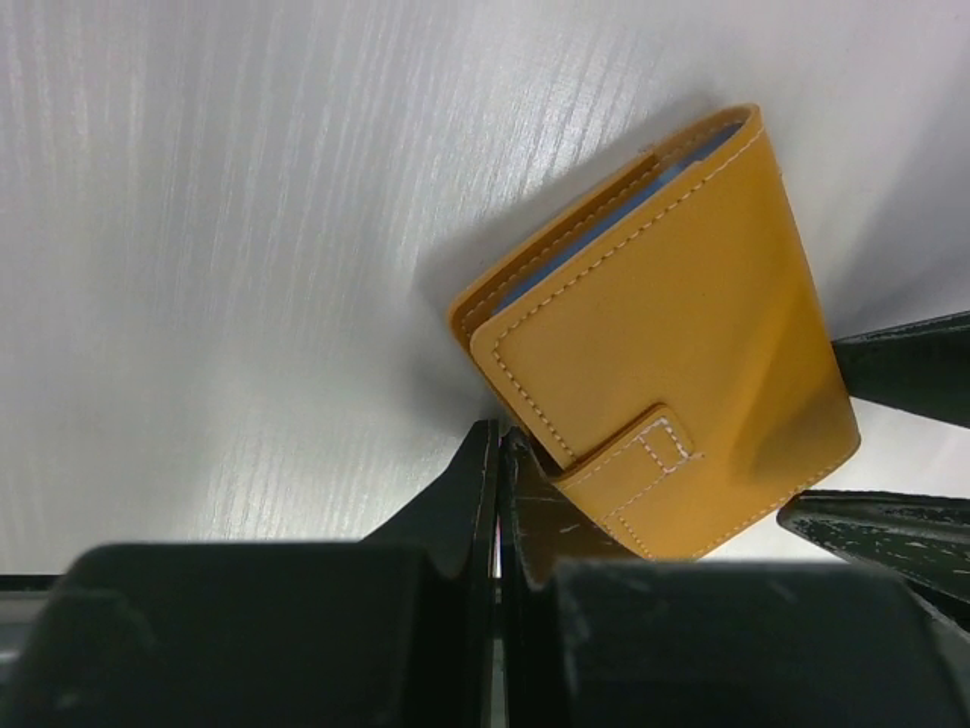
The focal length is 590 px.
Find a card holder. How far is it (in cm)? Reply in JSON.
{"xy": [647, 334], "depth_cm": 12.2}
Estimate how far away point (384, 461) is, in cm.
14.3
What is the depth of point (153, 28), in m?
0.092
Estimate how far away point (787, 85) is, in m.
0.124
